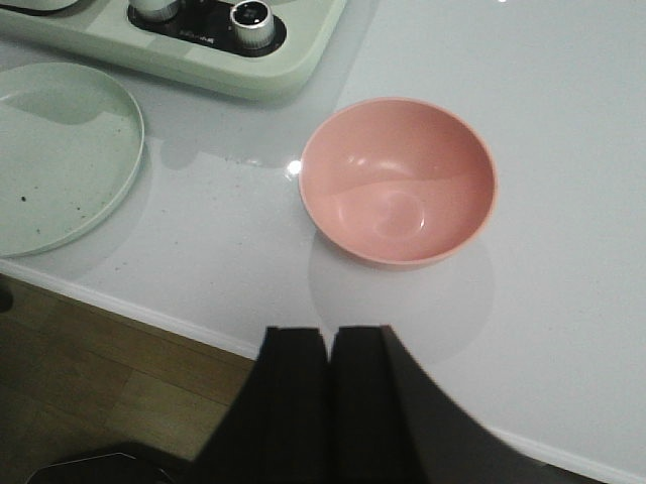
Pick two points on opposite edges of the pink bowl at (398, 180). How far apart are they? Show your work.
Actual size ≈ 13.2 cm
Edge pixels: (300, 182), (496, 182)
Size in pixels = 496 - 300 = 196 px
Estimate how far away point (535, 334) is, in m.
0.35
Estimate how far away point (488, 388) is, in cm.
33.0
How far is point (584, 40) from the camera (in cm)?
47.2
